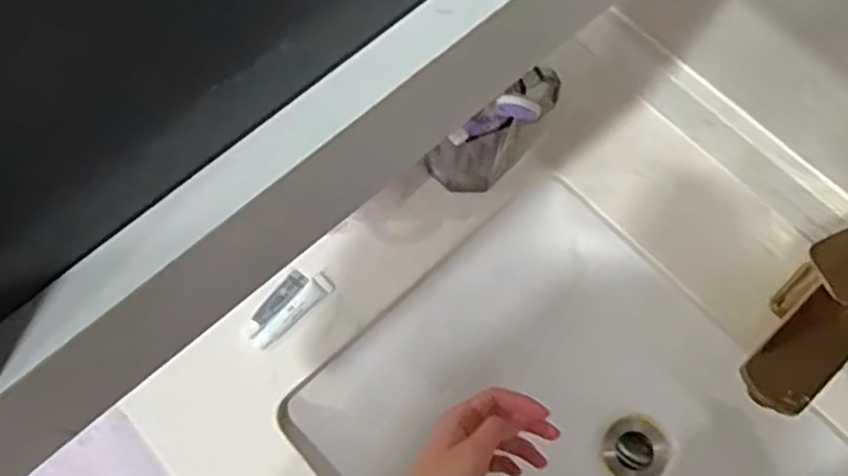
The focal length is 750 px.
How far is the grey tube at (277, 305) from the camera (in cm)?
59.3
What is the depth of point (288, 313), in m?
0.585
